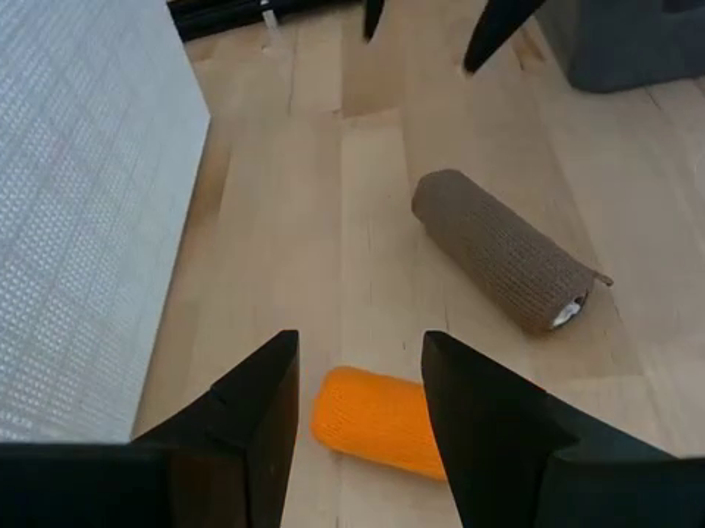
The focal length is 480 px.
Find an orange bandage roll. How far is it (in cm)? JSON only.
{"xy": [372, 426], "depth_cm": 21.2}
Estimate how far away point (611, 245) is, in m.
0.274
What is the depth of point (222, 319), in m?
0.310
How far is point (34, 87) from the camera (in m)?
0.214
